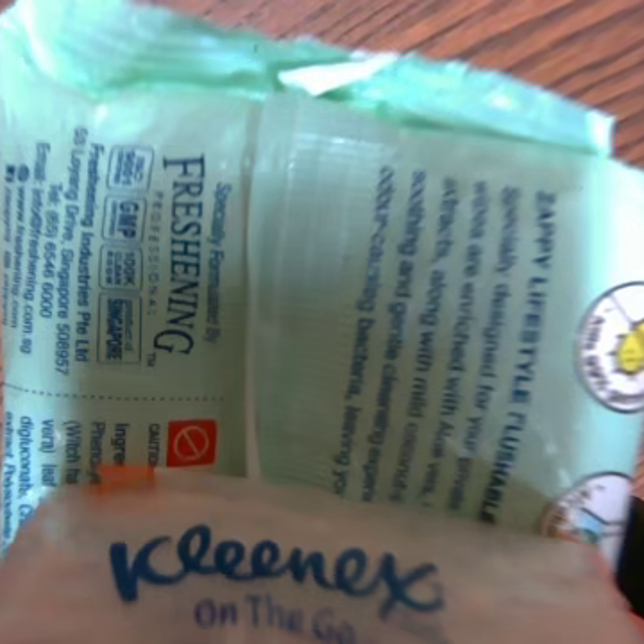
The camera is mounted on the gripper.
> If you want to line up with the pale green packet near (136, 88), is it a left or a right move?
left
